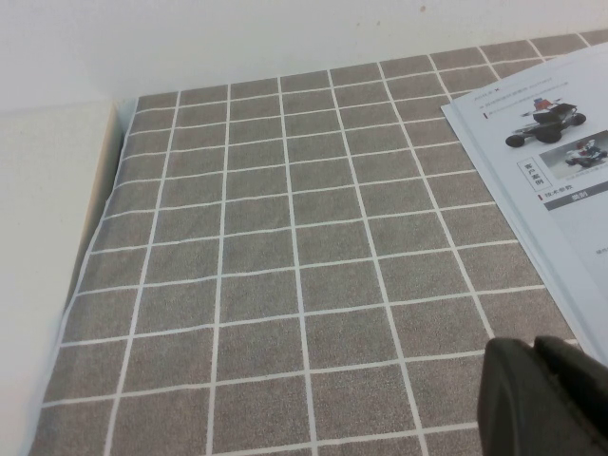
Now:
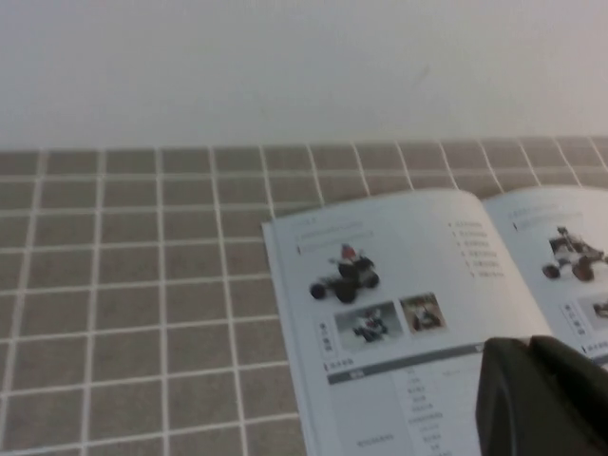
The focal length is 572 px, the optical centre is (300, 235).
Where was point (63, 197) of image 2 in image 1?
[249, 112]
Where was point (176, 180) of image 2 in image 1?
[349, 88]
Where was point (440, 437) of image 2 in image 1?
out of view
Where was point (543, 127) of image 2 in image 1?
out of view
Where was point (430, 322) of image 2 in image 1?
out of view
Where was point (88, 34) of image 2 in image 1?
out of view
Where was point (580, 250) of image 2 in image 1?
out of view
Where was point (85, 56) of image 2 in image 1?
out of view
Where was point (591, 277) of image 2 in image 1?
out of view
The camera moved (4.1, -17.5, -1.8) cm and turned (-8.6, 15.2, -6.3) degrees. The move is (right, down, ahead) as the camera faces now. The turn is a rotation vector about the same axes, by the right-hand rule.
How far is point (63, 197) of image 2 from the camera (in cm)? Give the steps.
Same point in image 1: (249, 112)
Lens distortion: small
Corrected for the turn = (249, 112) rotated by (8.6, -15.2, 6.3) degrees = (103, -7)
Disparity in y = -7 - 197 = -204 px
Pixels from centre = -7 - 235 = -242 px
Depth = (focal length * move down - pixels from centre * move ahead) / disparity = (572 * (-17.5) - (-242) * (-1.8)) / (-204) = (-10010 - 435.6) / (-204) = -10445.6 / (-204) = 51.2 cm
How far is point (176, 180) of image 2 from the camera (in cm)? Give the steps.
Same point in image 1: (349, 88)
Lens distortion: small
Corrected for the turn = (349, 88) rotated by (8.6, -15.2, 6.3) degrees = (217, -12)
Disparity in y = -12 - 180 = -192 px
Pixels from centre = -12 - 235 = -247 px
Depth = (focal length * move down - pixels from centre * move ahead) / disparity = (572 * (-17.5) - (-247) * (-1.8)) / (-192) = (-10010 - 444.6) / (-192) = -10454.6 / (-192) = 54.5 cm
